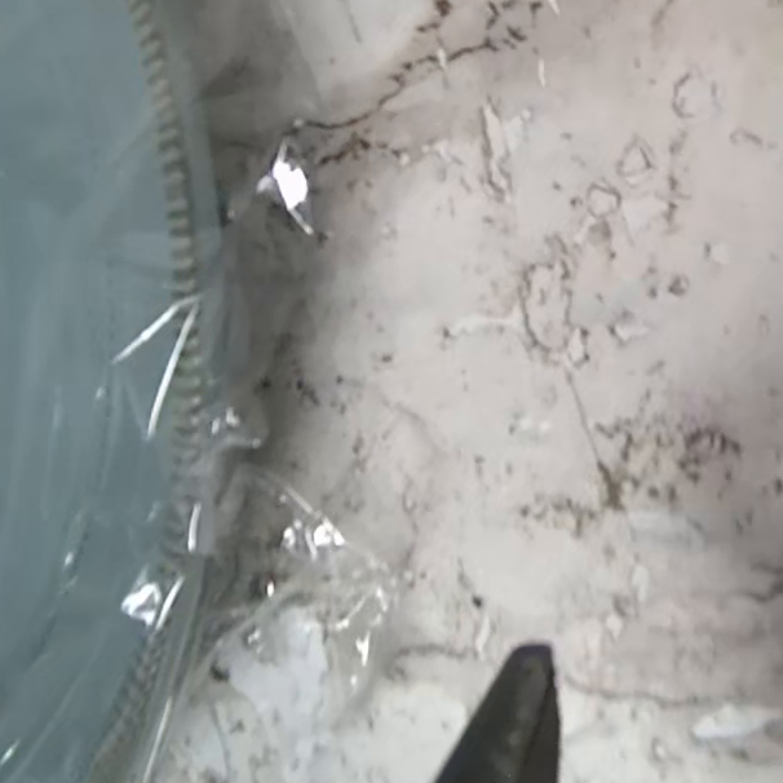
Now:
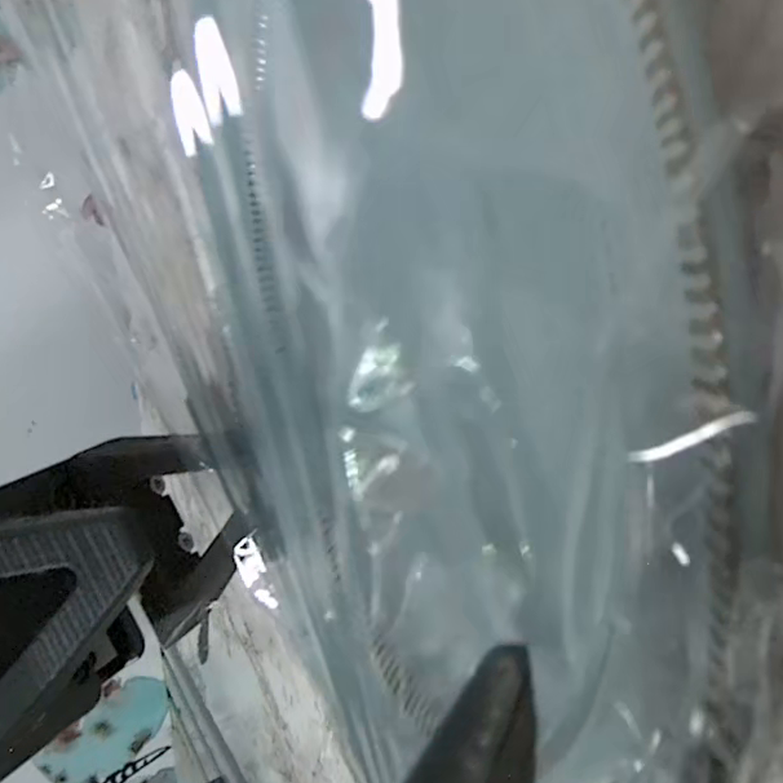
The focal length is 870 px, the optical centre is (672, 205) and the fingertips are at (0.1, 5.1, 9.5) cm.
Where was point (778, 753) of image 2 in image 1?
[233, 624]
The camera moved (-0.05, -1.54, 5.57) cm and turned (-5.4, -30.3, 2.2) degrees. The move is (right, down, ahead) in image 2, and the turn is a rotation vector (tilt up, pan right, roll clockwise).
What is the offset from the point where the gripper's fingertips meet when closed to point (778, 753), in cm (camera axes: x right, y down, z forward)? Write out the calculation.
In image 1: (233, 624)
Lens distortion: small
With the camera's turn undone = (233, 624) rotated by (5.4, 30.3, -2.2) degrees = (744, 496)
Shift in y = 496 − 753 = -257 px
Pixels from centre = 496 − 205 = 291 px
Depth = (focal length × move down − pixels from centre × move ahead) ÷ shift = (870 × (-1.54) − 291 × 5.57) ÷ (-257) = (-1339.8 − 1620.87) ÷ (-257) = -2960.67 ÷ (-257) = 11.5 cm
Right of the camera ≈ 1.4 cm
Down from the camera ≈ 6.8 cm
Offset = (right, down, depth) − fingertips = (1.4, 6.8, 11.5) − (0.1, 5.1, 9.5) = (1.3, 1.7, 2.0) cm
Would the fingertips close on that exact spot? no
